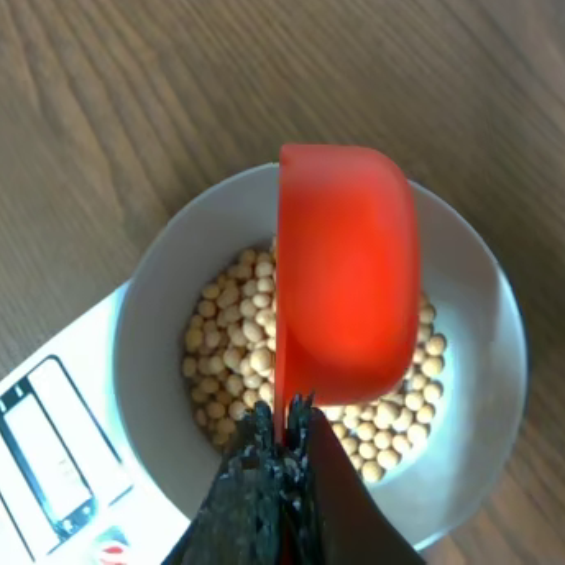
**Question:** Which way, left or right, is the wrong direction to pan the camera to centre the pale round bowl located at (431, 491)?
**Answer:** left

**Question:** Scanning this image left to right, as in English, would you reach the pale round bowl located at (431, 491) before or after the centre?
**Answer:** after

